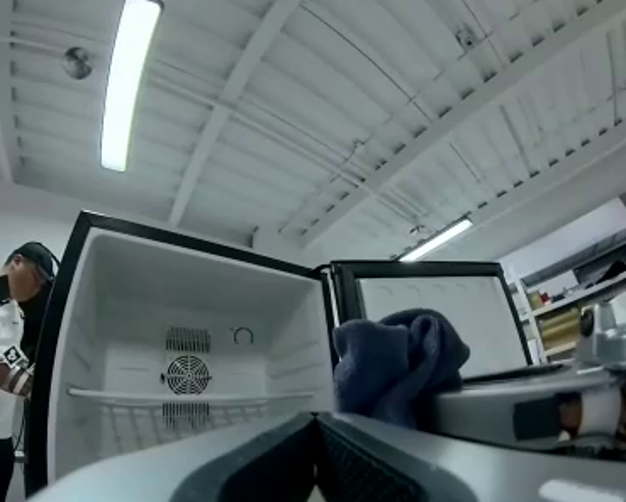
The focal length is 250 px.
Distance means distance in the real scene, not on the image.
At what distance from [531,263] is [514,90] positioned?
2464 mm

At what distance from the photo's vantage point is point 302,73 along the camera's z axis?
5.394 feet

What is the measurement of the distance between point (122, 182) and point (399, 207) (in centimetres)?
286.2

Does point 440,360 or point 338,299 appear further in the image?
point 338,299

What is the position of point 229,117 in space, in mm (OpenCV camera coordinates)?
(-622, -1031, 1842)

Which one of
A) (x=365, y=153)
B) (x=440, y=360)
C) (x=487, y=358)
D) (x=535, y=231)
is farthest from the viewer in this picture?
(x=535, y=231)

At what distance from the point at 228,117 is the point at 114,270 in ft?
6.098

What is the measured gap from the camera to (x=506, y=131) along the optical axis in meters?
2.065

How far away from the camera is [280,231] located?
3109 mm

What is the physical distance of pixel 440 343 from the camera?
0.130 meters

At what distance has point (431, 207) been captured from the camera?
2.979m

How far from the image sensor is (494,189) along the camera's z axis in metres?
2.740

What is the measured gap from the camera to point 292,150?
85.78 inches

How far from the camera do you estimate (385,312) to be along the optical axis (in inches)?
16.81

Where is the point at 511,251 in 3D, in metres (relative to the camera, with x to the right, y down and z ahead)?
(2.975, -0.064, 3.352)

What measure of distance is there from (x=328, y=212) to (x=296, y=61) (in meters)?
1.619

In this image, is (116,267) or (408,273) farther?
(408,273)

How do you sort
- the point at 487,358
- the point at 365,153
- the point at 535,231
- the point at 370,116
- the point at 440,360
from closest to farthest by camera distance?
the point at 440,360, the point at 487,358, the point at 370,116, the point at 365,153, the point at 535,231

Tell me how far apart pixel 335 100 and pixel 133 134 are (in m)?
1.599

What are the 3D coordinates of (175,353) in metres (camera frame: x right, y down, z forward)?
(-0.267, 0.193, 0.433)

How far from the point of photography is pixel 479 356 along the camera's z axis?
1.345ft

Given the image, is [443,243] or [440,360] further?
[443,243]

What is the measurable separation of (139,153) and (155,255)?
218.9 cm
